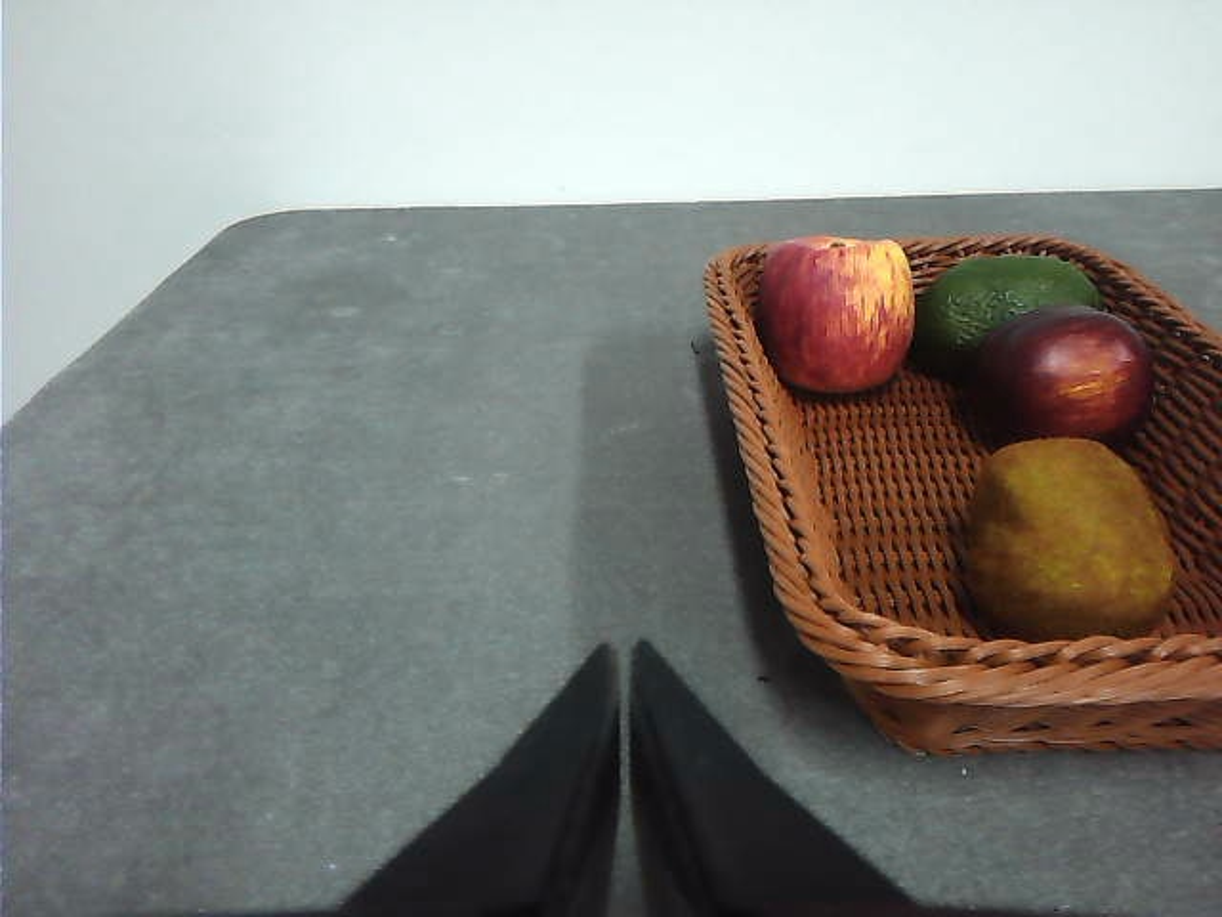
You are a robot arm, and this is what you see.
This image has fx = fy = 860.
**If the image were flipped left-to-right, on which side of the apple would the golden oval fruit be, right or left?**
Left

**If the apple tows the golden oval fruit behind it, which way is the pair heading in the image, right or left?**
Left

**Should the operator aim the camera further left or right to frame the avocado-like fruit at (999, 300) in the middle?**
Right

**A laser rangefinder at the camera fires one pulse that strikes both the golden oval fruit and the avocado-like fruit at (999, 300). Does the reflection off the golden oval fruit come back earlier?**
Yes

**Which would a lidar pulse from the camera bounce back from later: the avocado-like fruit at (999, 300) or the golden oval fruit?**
The avocado-like fruit

